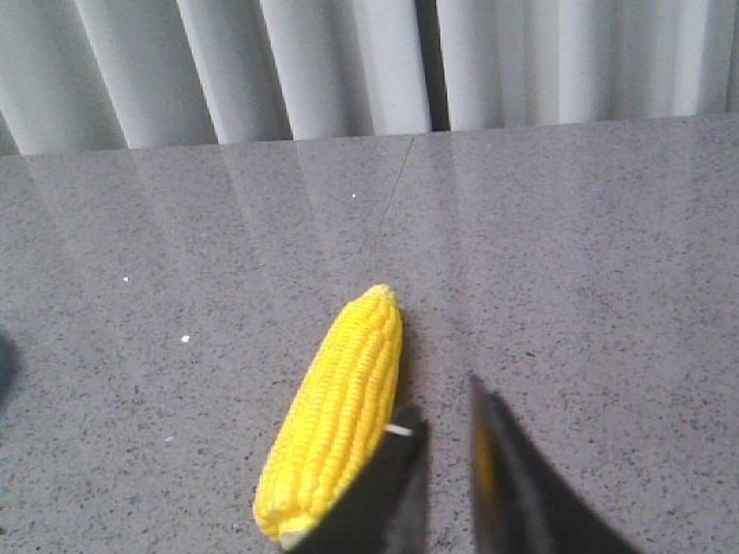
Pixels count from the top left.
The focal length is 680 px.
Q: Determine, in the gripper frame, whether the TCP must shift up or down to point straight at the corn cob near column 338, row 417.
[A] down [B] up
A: A
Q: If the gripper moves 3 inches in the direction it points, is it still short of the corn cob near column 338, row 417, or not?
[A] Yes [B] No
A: A
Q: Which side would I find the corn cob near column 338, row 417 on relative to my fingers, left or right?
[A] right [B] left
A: B
